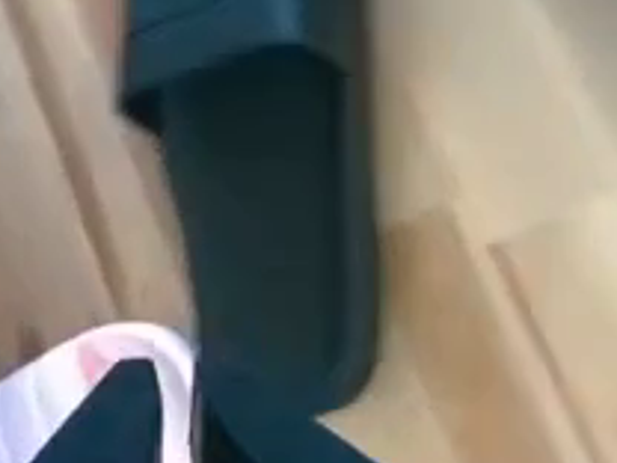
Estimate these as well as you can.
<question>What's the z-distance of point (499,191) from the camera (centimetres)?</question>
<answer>About 37.0 centimetres</answer>
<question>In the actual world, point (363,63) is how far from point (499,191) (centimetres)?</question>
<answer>About 6.9 centimetres</answer>
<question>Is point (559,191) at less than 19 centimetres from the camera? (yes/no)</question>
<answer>No</answer>
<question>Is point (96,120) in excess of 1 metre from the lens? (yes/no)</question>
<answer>No</answer>
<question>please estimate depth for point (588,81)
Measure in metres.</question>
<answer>About 0.354 metres</answer>
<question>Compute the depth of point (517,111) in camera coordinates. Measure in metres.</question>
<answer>About 0.367 metres</answer>
